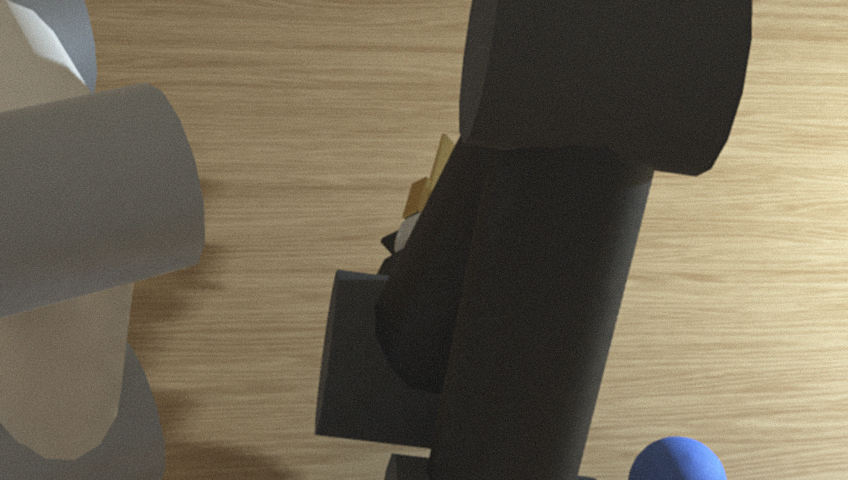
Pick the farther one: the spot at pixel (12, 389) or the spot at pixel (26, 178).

I'd go with the spot at pixel (12, 389).

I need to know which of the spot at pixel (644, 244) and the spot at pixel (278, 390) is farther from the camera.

Farther: the spot at pixel (644, 244)

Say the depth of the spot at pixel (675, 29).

Close to 0.646 metres.

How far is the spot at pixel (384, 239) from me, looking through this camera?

1.068 metres or so.

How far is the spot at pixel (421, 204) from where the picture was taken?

1.059 metres, roughly.

